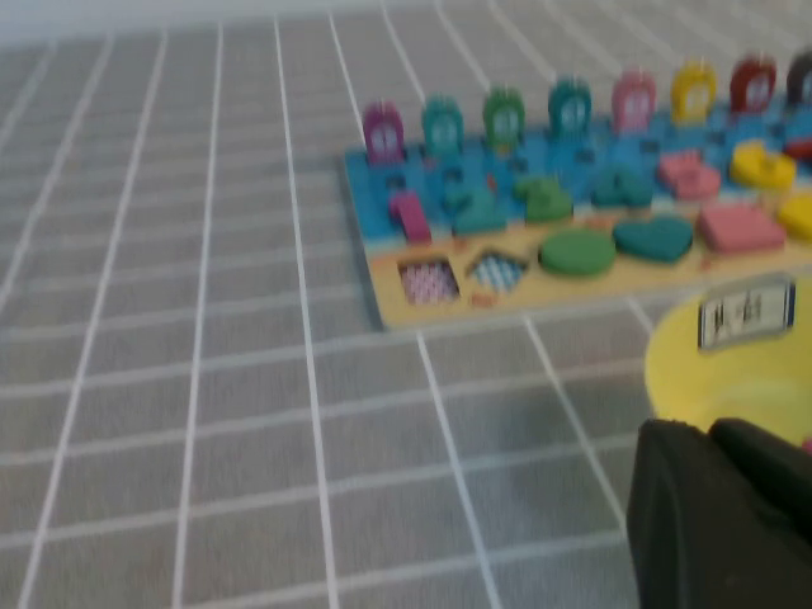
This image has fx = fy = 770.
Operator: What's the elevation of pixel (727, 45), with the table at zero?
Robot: 0.0 centimeters.
